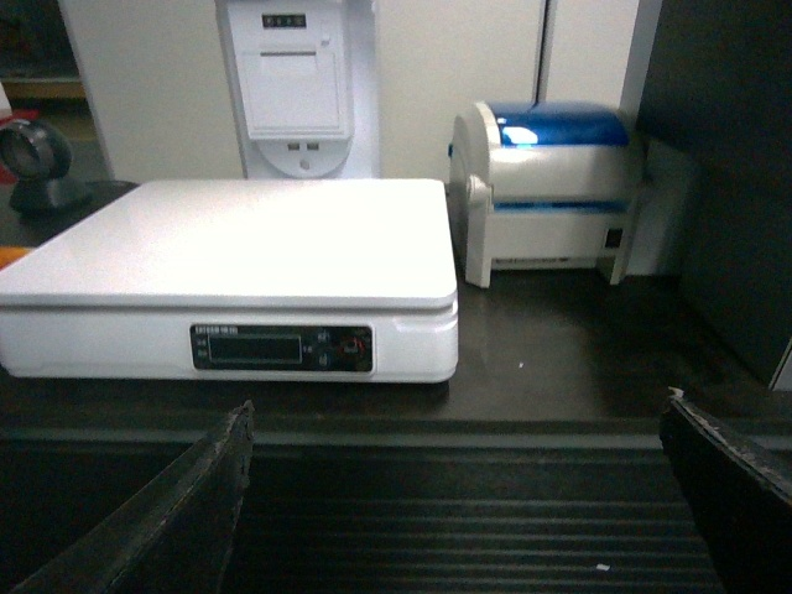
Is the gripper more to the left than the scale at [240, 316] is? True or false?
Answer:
False
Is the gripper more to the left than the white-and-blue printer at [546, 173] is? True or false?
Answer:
True
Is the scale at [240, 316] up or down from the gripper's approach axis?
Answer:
down
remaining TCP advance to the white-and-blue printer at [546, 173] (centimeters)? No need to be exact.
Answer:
40
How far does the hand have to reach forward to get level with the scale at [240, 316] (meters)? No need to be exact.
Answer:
0.23
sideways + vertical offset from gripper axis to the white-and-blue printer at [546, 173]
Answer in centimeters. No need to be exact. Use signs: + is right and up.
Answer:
[12, -6]
